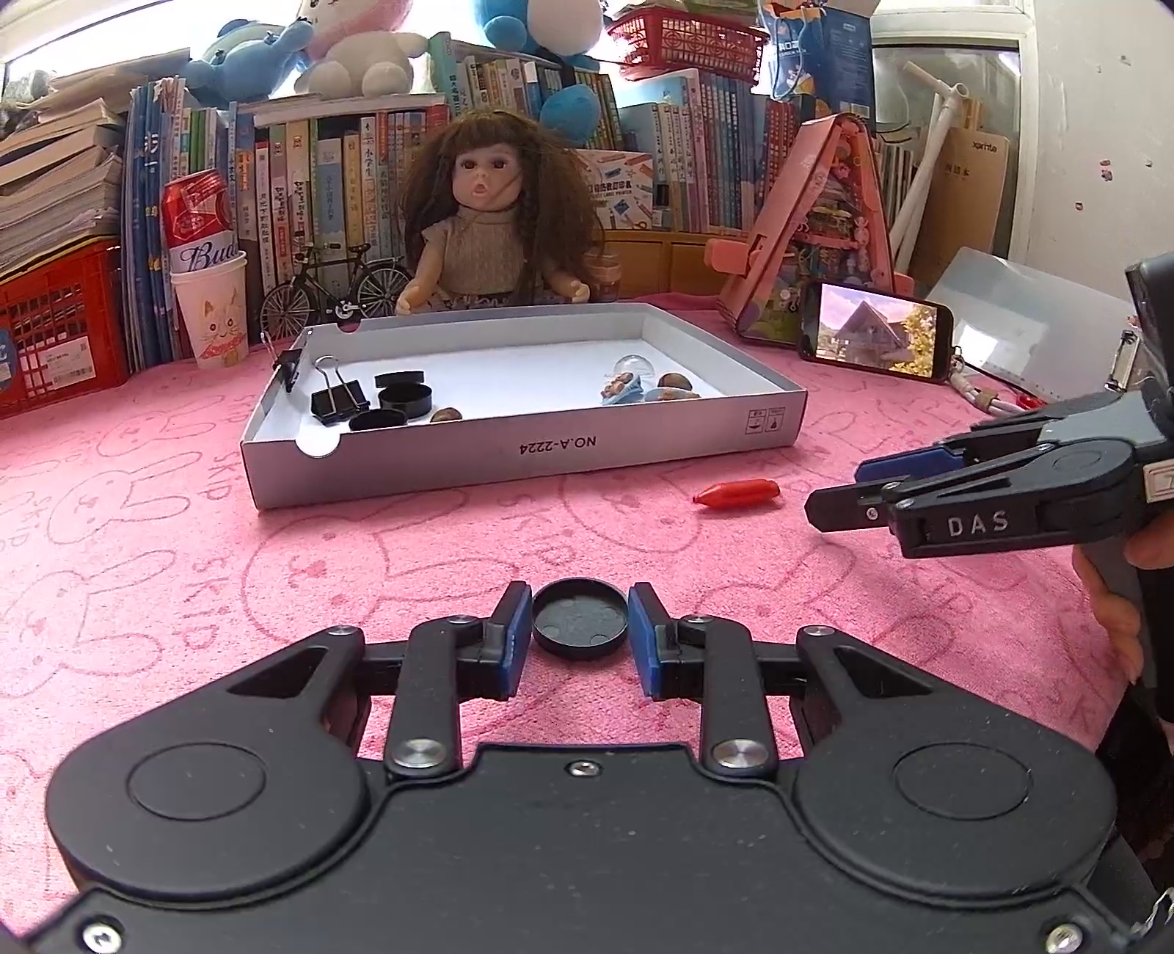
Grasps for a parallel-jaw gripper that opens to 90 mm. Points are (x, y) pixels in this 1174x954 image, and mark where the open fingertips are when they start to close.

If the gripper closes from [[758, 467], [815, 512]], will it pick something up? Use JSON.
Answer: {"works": false, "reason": "misses"}

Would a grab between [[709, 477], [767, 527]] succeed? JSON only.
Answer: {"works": true}

